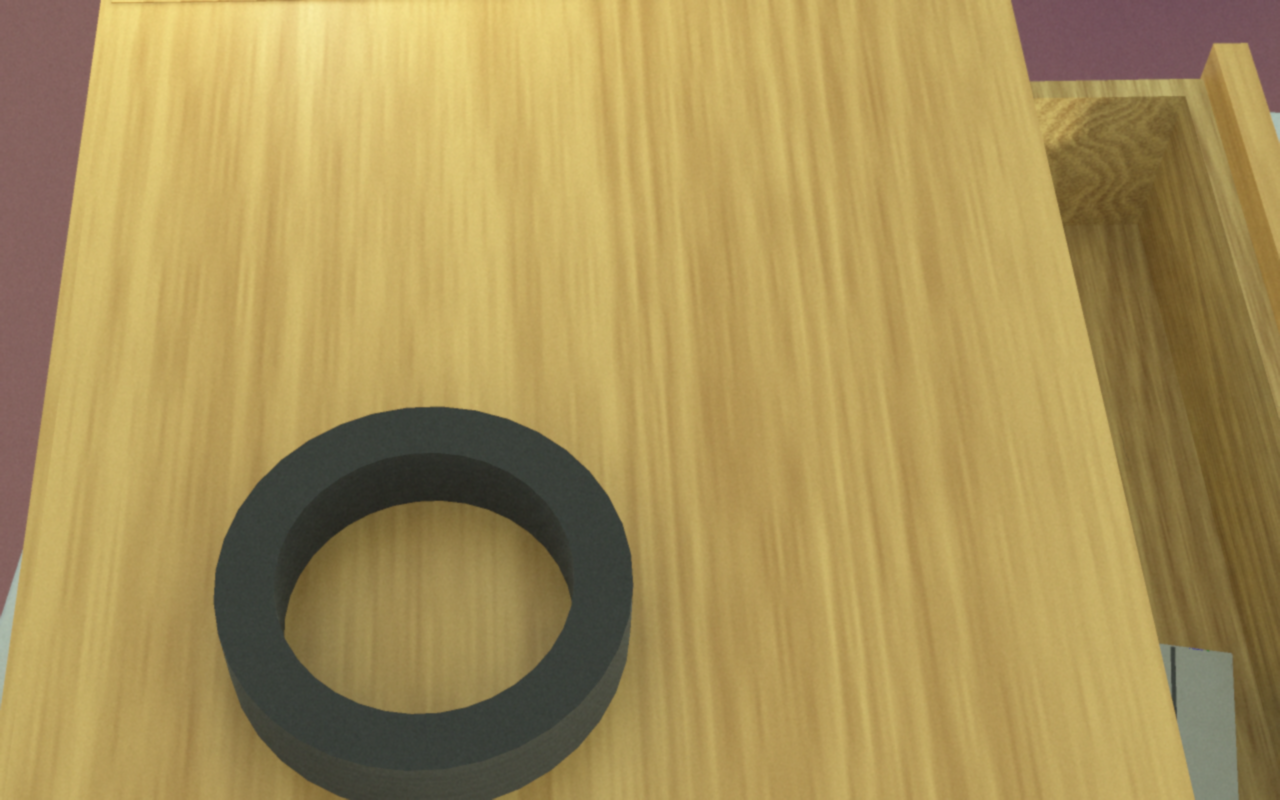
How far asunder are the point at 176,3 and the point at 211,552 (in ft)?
0.693

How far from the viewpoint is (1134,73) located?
2.160 m

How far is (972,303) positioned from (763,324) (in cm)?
6.3

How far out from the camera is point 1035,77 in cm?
215.1

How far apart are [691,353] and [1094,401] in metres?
0.117

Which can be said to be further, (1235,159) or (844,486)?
(1235,159)

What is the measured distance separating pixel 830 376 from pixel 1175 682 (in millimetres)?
148

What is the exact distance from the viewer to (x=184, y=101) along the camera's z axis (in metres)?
0.626

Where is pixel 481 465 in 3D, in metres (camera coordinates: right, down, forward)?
(-0.042, 0.017, 0.526)

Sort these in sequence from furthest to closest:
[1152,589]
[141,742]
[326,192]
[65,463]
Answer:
[1152,589]
[326,192]
[65,463]
[141,742]

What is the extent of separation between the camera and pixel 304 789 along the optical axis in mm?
495

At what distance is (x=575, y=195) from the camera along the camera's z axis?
0.609m

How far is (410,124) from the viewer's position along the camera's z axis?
624mm

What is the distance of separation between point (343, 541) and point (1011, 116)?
10.12 inches

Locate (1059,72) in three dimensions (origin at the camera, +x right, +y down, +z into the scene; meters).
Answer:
(0.456, -0.356, 2.157)

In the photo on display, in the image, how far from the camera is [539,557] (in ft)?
1.756

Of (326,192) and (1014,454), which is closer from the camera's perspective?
(1014,454)

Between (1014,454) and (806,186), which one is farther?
(806,186)

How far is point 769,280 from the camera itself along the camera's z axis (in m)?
0.593

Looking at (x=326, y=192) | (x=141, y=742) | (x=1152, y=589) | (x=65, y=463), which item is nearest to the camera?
(x=141, y=742)

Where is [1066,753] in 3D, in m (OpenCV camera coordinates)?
(0.109, 0.090, 0.508)

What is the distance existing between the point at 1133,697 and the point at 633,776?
13.3 centimetres

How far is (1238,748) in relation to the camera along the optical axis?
623 mm
